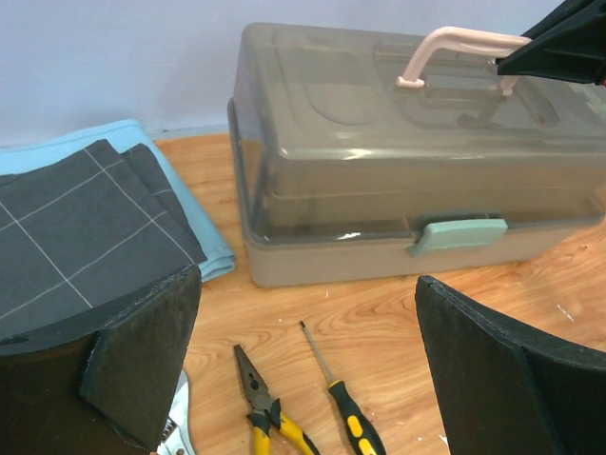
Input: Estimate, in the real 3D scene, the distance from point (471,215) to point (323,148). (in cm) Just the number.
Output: 17.5
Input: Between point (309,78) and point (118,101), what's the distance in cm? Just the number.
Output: 32.0
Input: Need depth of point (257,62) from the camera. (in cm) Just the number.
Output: 32.3
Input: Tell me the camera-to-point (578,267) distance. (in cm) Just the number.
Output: 53.1
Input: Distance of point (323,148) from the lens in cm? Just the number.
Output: 28.1
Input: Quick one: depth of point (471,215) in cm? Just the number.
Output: 36.0
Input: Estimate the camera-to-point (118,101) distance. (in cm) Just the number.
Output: 50.7
